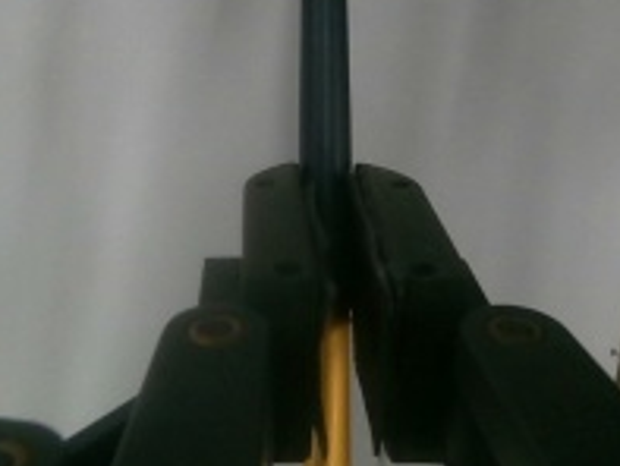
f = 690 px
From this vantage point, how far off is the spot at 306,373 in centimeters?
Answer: 7.8
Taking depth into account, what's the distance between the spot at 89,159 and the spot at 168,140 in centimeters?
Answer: 1.9
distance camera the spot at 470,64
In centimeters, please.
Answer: 19.0
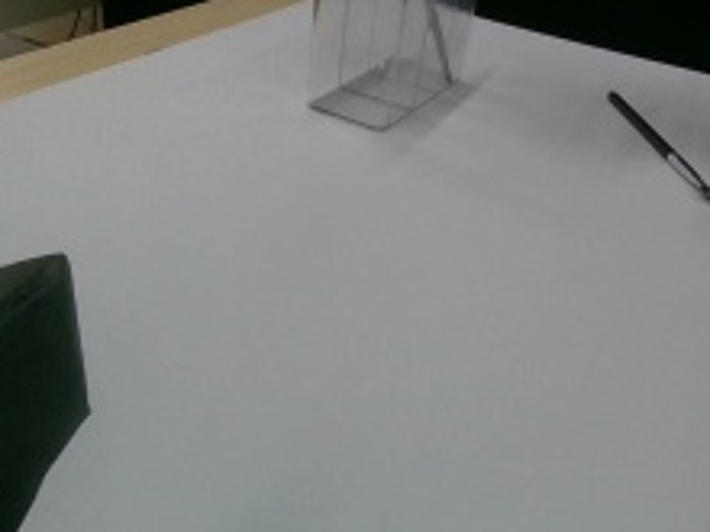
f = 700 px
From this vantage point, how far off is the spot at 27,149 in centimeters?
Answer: 37.4
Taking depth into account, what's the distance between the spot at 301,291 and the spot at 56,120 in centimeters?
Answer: 20.6
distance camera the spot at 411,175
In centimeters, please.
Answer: 39.7
